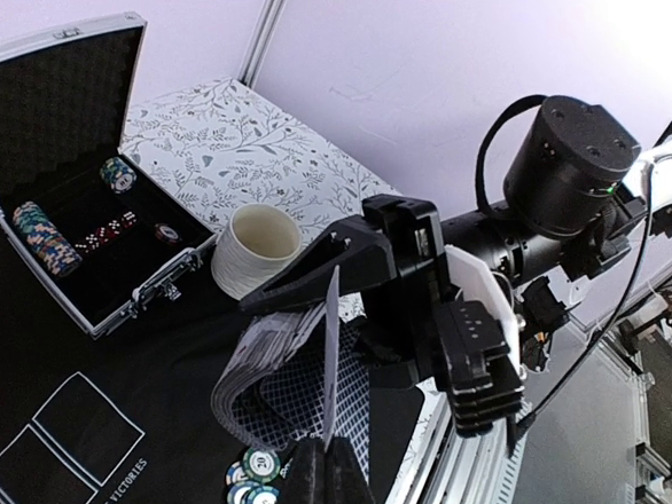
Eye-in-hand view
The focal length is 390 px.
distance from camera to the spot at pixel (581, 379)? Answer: 26.5 inches
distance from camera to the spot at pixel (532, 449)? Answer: 20.0 inches
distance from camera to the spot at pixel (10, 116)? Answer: 11.2 inches
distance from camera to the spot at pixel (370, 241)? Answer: 6.9 inches
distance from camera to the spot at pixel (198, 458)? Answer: 12.9 inches
